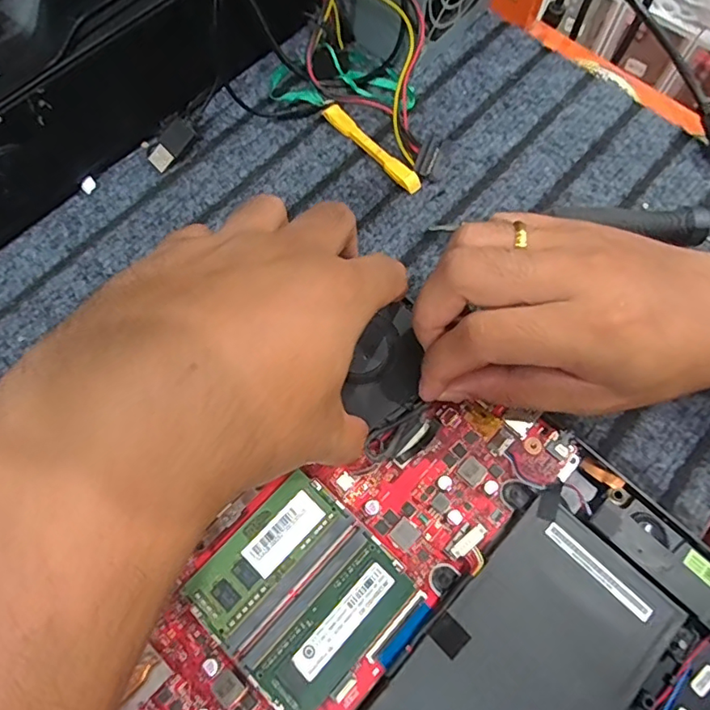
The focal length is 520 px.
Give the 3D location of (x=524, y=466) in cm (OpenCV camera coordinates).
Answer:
(7.7, 5.1, 23.9)

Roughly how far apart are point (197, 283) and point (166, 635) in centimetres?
15.6

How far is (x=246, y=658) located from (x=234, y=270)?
0.157 metres

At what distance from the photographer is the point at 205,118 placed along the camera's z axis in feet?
1.074

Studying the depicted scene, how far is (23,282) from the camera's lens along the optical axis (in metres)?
0.290

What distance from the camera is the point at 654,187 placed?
311mm

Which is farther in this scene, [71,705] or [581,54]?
[581,54]

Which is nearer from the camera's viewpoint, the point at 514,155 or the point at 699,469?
the point at 699,469

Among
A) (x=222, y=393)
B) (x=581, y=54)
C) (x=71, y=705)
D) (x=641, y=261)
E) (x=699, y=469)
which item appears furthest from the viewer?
(x=581, y=54)

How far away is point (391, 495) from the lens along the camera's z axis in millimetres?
235

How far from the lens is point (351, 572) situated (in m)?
0.220

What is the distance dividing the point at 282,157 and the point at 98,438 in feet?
0.838

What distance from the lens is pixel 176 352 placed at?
0.120 meters

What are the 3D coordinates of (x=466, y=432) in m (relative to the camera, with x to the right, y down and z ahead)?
(0.052, 0.036, 0.245)

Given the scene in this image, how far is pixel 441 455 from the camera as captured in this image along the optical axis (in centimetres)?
24.1

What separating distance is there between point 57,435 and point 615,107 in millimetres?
362

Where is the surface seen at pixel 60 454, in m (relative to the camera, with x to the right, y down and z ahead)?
(-0.057, 0.019, 0.101)

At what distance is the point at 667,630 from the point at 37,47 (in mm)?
374

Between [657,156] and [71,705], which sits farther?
[657,156]

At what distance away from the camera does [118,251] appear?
0.972 ft

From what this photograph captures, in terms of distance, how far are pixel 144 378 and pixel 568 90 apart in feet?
1.107

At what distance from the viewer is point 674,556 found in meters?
0.222

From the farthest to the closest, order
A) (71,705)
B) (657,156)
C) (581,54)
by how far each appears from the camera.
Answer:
(581,54), (657,156), (71,705)
